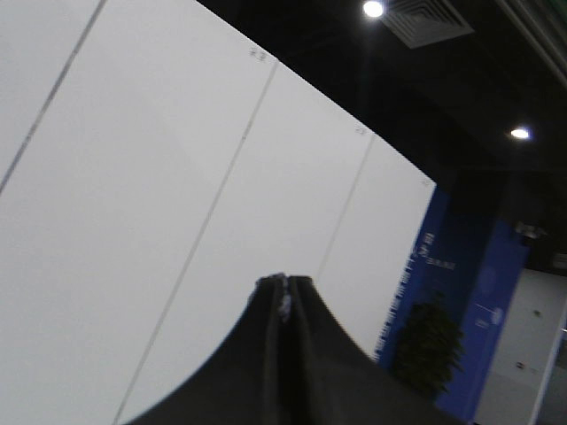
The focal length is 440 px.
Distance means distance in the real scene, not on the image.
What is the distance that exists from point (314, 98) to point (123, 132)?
51.9 centimetres

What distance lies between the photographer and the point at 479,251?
17.191ft

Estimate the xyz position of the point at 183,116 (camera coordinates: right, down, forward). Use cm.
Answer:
(-22.0, -17.3, 98.4)

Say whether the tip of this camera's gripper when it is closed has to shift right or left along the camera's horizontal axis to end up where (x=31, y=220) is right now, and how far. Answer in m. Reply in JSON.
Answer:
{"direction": "left", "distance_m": 0.471}

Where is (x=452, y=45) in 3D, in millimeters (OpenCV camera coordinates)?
(1443, -1251, 3730)

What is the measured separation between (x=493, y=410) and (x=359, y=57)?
17.038ft

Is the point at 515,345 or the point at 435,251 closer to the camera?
the point at 435,251

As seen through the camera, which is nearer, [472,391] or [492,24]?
[492,24]

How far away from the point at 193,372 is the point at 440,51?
3.636m

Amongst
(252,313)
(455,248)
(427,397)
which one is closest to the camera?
(252,313)

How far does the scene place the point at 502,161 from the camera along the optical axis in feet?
17.146

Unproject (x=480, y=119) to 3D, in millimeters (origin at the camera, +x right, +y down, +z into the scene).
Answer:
(2065, -771, 4573)

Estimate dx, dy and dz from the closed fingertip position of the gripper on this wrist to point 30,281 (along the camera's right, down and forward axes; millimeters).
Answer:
(-477, 135, 717)

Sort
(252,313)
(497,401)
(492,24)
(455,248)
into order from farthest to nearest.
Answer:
(497,401) → (455,248) → (492,24) → (252,313)

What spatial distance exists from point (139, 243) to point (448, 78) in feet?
12.816

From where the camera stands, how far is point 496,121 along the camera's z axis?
452.2cm

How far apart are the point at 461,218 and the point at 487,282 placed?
829mm

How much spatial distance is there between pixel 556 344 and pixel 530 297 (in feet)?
2.277

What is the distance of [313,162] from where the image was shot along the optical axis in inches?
47.69

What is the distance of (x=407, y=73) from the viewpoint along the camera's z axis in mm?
4301

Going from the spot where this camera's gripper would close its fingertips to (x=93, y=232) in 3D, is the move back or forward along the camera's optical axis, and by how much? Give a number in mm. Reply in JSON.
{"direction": "forward", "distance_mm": 775}

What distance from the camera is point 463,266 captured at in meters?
5.316

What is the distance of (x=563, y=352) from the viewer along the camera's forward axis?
19.380 ft

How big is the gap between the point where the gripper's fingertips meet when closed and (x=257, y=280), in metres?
1.040

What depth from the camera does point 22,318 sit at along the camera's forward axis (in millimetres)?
835

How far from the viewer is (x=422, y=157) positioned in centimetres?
558.0

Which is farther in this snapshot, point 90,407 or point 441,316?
point 441,316
